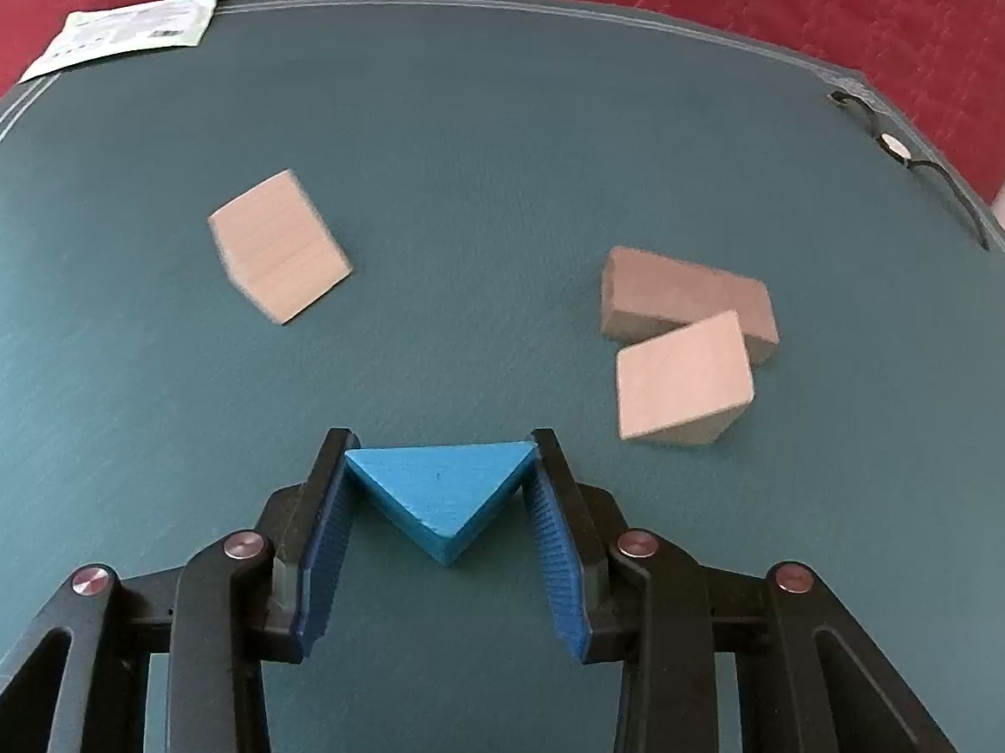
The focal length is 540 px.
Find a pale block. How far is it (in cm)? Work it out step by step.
Pixel: (277, 248)
Endpoints: (230, 279), (322, 221)
Span in pixels = √((322 − 230)² + (279 − 221)²) = 109 px
Real span ≈ 3.4 cm
Depth = focal length × real span / span in pixels = 540 × 3.4 / 109 = 16.8 cm
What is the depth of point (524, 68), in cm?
28.4
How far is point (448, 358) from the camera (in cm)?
15.5
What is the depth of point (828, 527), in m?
0.122
